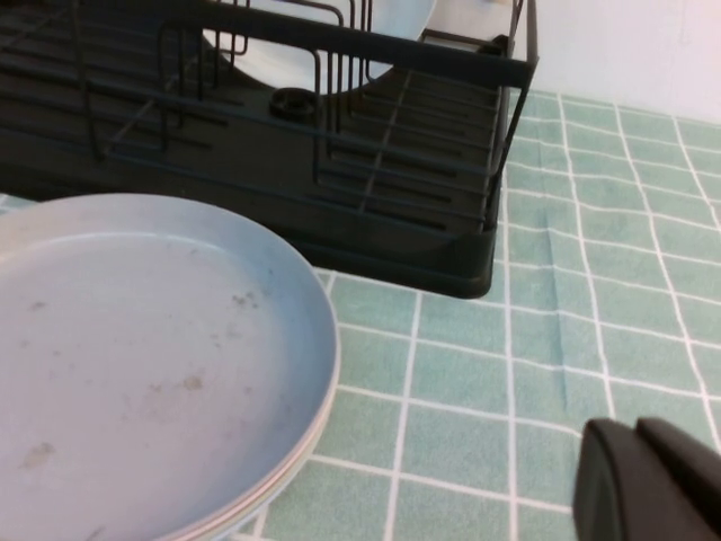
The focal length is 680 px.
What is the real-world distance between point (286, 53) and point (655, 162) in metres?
0.296

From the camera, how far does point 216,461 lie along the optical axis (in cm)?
26.9

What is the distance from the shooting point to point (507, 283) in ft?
1.327

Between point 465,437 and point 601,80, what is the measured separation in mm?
408

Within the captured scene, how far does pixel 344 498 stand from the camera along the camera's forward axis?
0.919 ft

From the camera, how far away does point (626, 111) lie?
0.597m

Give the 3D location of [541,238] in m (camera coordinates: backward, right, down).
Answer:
(-0.445, 0.124, -0.026)

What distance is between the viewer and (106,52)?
0.524m

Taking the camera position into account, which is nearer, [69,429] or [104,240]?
[69,429]

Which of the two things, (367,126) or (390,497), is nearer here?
(390,497)

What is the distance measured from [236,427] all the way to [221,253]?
106mm

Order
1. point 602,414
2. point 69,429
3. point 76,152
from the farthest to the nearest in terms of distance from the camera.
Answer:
1. point 76,152
2. point 602,414
3. point 69,429

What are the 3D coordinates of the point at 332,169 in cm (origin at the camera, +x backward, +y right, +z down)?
(-43.6, -1.2, -7.0)

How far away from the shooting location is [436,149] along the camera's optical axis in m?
0.482

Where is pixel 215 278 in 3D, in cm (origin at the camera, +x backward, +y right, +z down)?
(-34.4, -6.9, 0.0)

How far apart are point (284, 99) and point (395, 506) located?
31.1 centimetres

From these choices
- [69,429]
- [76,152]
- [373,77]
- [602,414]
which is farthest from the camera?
[373,77]

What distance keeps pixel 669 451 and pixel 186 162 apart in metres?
0.369

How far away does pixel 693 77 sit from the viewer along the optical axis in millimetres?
576

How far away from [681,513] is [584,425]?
0.838 ft

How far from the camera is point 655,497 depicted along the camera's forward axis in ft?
0.288

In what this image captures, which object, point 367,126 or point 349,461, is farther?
point 367,126

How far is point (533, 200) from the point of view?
481 mm
